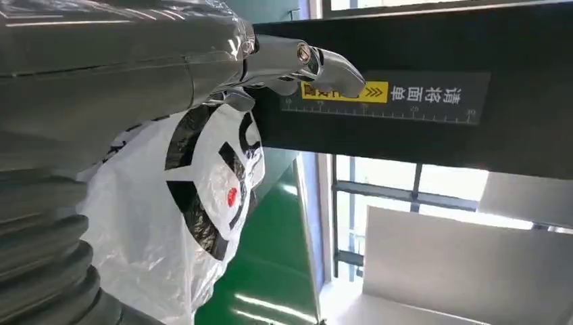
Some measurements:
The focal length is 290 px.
Where along the depth axis is the parcel at <182, 223>, counting from the camera? [cm]
About 24.4 cm.
The spot at pixel <222, 186> is how far from the camera? [cm]
Depth: 28.0 cm.
Which one's nearer, the spot at pixel <445, 158> or the spot at pixel <457, 235>?
The spot at pixel <445, 158> is nearer.
Less than 300 cm from the camera: is that where the spot at pixel <555, 270> is? Answer yes or no.
Yes
Is the spot at pixel <376, 183> less than 500 cm from the camera? Answer yes or no.
Yes
Measure the parcel at <182, 223> to the spot at pixel <457, 235>, straight line. [cm]
Close to 183.5 cm.
How far from the camera would you say the spot at pixel <368, 277> is? [cm]
I'd estimate 192.3 cm.
How far does the spot at pixel <463, 146> lie from the point of view of this shot? [cm]
About 27.4 cm.
